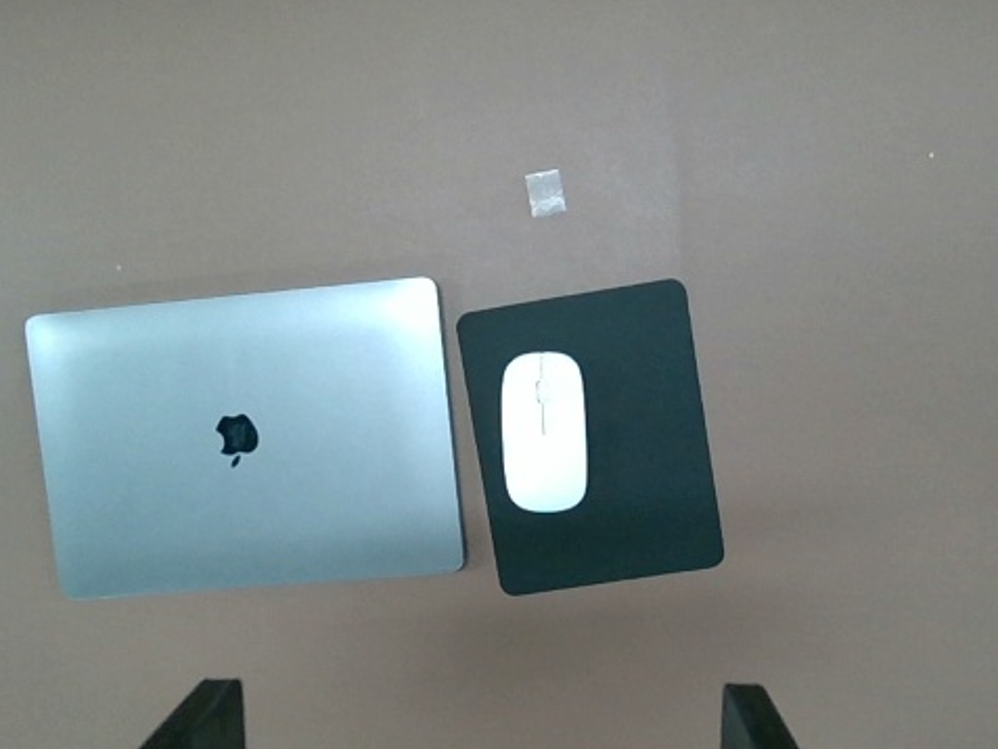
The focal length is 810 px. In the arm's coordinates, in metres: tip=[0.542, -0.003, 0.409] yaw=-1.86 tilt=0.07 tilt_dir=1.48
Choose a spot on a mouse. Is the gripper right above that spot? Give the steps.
Mouse: pixel (545, 432)
Where the gripper would land: (560, 426)
Gap right in the picture ≈ -0.011 m
Gap up in the picture ≈ -0.004 m
Picture right, in the arm's axes = (cos(yaw), sin(yaw)) = (cos(-1.86), sin(-1.86)) = (-0.285, -0.958)
Picture up, in the arm's axes = (-sin(yaw), cos(yaw)) = (0.958, -0.285)
Move = gap right * picture right + gap up * picture up = -0.011 * (-0.285, -0.958) + (-0.004) * (0.958, -0.285) = (-0.001, 0.012) m
Target = tip + move = (0.542, -0.003) + (-0.001, 0.012) = (0.541, 0.009) m
Distance to move = sqrt((-0.001)^2 + 0.012^2) = 0.012 m
Lined up (within 0.02 m)? 0.012 < 0.02, so yes
